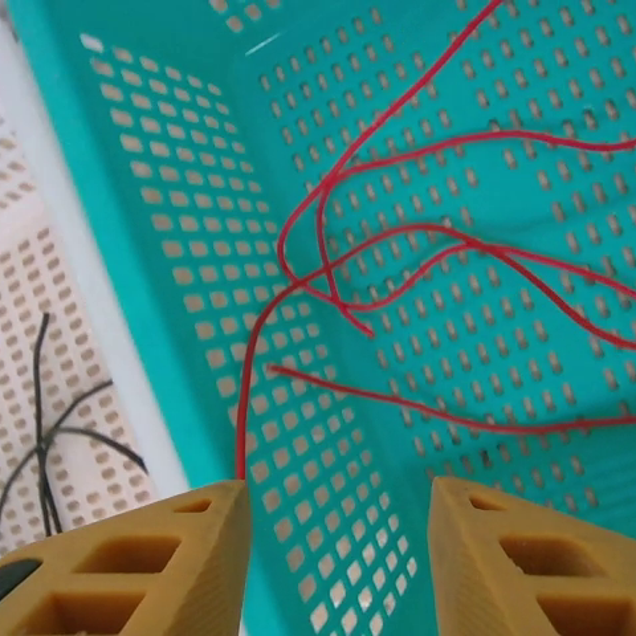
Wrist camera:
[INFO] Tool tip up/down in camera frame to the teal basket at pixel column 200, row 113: Up
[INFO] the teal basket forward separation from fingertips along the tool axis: 181 millimetres
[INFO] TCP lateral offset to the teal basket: 65 millimetres left
